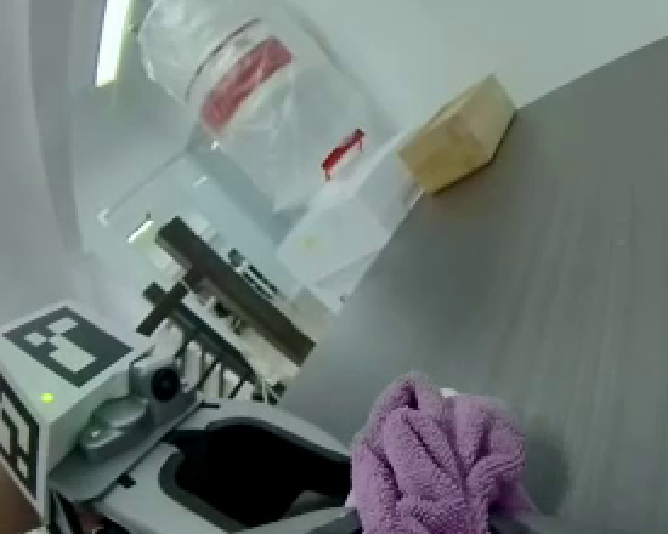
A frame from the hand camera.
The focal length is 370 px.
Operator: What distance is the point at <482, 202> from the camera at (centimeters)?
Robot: ~38.1 centimeters
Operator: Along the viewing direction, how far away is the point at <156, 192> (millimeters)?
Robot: ~4363 millimeters
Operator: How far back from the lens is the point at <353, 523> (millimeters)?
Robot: ~82 millimeters
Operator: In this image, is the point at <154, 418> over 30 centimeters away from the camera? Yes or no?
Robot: no
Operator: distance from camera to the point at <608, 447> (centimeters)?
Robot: ~10.0 centimeters
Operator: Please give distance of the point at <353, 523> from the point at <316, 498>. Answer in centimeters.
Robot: ~13.2 centimeters
